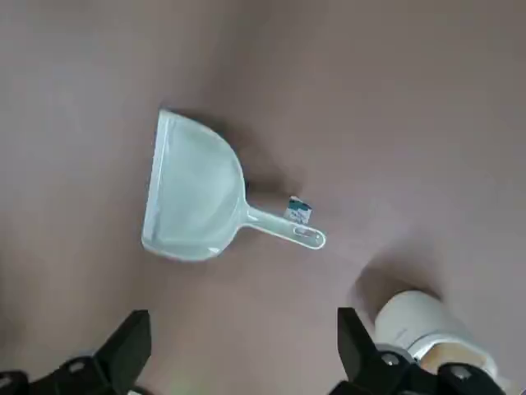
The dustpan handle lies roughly 37.7 cm from the fingertips.
